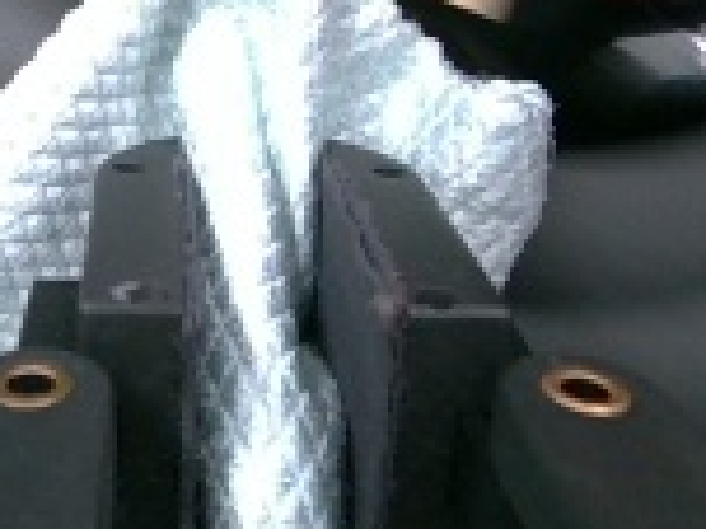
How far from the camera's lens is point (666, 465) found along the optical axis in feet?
0.234

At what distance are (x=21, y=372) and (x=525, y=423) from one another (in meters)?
0.035

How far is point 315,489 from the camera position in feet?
0.298

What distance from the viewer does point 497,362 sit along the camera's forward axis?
0.082 m

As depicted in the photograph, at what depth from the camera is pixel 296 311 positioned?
99 millimetres

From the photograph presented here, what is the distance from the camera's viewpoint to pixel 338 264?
94mm

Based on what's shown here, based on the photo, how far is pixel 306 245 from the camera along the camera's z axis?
106 millimetres

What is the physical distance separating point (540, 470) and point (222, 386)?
1.28 inches

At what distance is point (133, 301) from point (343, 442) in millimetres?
26

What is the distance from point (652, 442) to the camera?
0.240 feet

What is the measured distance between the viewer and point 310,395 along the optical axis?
3.70 inches

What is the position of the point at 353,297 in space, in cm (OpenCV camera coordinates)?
(0.0, 0.3, 9.0)

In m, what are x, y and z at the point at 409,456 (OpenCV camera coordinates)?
(0.004, 0.015, 0.083)
